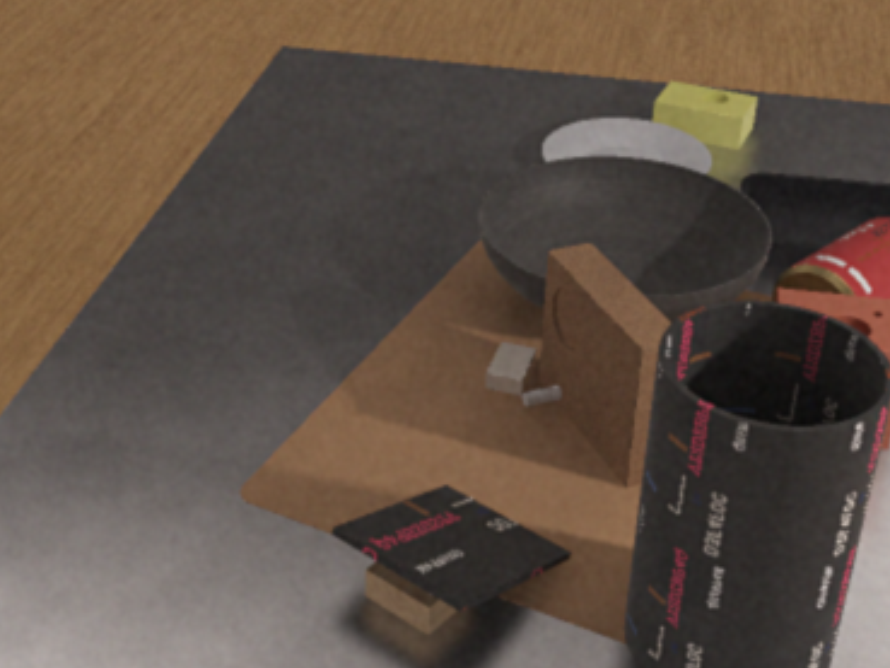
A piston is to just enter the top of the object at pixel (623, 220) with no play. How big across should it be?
213 millimeters
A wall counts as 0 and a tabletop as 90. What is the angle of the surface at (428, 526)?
72°
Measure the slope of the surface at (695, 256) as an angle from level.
35°
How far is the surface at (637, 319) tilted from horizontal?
0°
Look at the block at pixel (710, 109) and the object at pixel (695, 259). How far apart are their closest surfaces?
192 millimeters
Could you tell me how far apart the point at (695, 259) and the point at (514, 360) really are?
205 millimeters
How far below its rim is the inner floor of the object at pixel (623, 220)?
65 millimeters
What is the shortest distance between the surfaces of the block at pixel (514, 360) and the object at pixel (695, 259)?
30 millimeters
